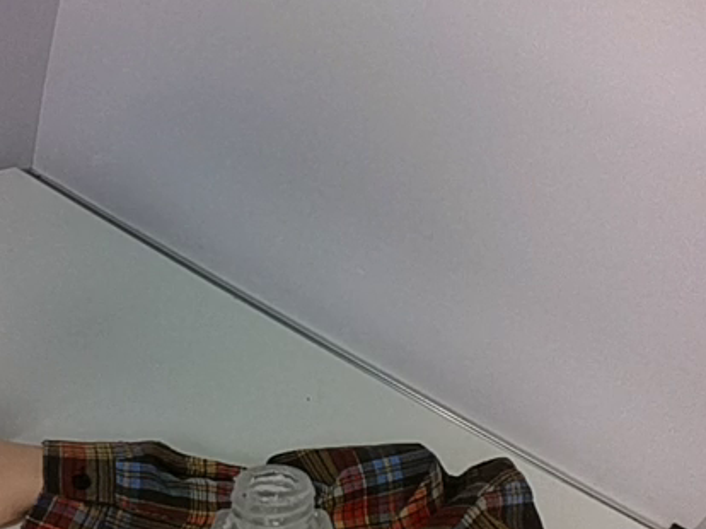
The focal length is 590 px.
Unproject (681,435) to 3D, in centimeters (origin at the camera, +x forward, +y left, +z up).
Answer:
(59.9, -39.0, -19.3)

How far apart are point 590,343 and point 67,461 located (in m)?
0.538

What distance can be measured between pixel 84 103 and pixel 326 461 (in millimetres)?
690

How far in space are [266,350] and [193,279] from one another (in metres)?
0.161

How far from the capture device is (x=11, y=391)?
1.473 ft

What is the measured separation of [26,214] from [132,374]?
0.366m

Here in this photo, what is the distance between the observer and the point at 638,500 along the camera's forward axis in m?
0.635

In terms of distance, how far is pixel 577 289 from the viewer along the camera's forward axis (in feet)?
2.027

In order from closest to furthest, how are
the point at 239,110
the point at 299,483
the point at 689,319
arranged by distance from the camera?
the point at 299,483 → the point at 689,319 → the point at 239,110

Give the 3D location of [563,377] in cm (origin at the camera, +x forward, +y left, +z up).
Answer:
(64.6, -24.6, -12.8)

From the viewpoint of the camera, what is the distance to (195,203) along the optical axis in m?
0.795

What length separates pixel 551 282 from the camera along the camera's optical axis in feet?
2.059

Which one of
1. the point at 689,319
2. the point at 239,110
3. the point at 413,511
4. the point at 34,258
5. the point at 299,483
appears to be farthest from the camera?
the point at 239,110

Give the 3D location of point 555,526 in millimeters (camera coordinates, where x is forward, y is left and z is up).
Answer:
(552, -218, -269)

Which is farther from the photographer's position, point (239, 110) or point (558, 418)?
point (239, 110)

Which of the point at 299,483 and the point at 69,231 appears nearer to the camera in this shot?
the point at 299,483

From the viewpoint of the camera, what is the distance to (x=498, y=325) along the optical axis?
0.663 meters

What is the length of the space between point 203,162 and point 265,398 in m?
0.353

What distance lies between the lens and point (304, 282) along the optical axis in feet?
2.474

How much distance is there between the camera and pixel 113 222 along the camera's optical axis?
33.19 inches

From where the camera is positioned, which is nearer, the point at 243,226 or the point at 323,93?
the point at 323,93

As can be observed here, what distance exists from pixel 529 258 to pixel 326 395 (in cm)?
26.7

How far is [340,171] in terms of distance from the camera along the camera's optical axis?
69.8 cm
